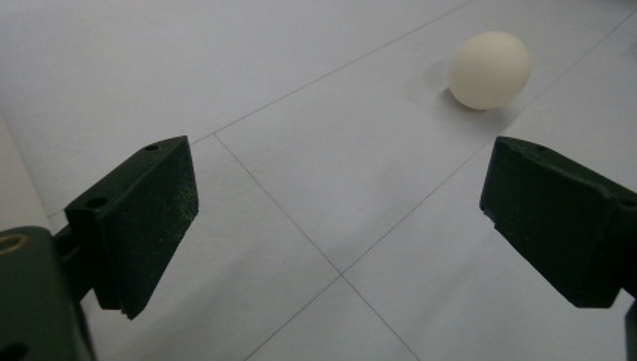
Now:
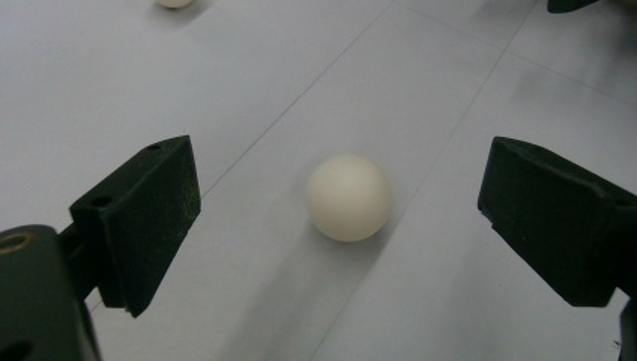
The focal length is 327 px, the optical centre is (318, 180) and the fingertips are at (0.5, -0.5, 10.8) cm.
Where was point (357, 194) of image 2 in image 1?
[504, 59]
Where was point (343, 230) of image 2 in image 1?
[481, 93]
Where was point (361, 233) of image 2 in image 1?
[496, 99]
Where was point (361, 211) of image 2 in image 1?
[505, 75]
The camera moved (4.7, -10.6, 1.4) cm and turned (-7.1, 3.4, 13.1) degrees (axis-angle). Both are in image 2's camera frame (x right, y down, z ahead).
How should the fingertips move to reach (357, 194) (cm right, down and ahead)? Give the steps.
Same point in image 1: (504, 59)
Lens distortion: small
Corrected for the turn = (504, 59) rotated by (7.1, -3.4, -13.1) degrees = (452, -24)
Parallax in y = -24 - 194 = -218 px
Pixels from centre = -24 - 180 = -204 px
Depth = (focal length * move down - pixels from centre * move ahead) / parallax = (327 * (-10.6) - (-204) * 1.4) / (-218) = (-3466.2 - (-285.6)) / (-218) = -3180.6 / (-218) = 14.6 cm
Right of the camera = (x - centre x) * depth / focal length = (357 - 318) * 14.6 / 327 = 1.7 cm
Down from the camera = (y - centre y) * depth / focal length = (194 - 180) * 14.6 / 327 = 0.6 cm
Offset = (right, down, depth) - fingertips = (1.7, 0.6, 14.6) - (0.5, -0.5, 10.8) = (1.2, 1.1, 3.8) cm
Is that point where the fingertips would close? no
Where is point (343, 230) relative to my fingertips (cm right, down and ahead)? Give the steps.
Same point in image 1: (481, 93)
Lens distortion: small
Corrected for the turn = (481, 93) rotated by (7.1, -3.4, -13.1) degrees = (436, 17)
Parallax in y = 17 - 230 = -213 px
Pixels from centre = 17 - 180 = -163 px
Depth = (focal length * move down - pixels from centre * move ahead) / parallax = (327 * (-10.6) - (-163) * 1.4) / (-213) = (-3466.2 - (-228.2)) / (-213) = -3238 / (-213) = 15.2 cm
Right of the camera = (x - centre x) * depth / focal length = (343 - 318) * 15.2 / 327 = 1.2 cm
Down from the camera = (y - centre y) * depth / focal length = (230 - 180) * 15.2 / 327 = 2.3 cm
Offset = (right, down, depth) - fingertips = (1.2, 2.3, 15.2) - (0.5, -0.5, 10.8) = (0.7, 2.8, 4.4) cm
Is that point where the fingertips would close? no
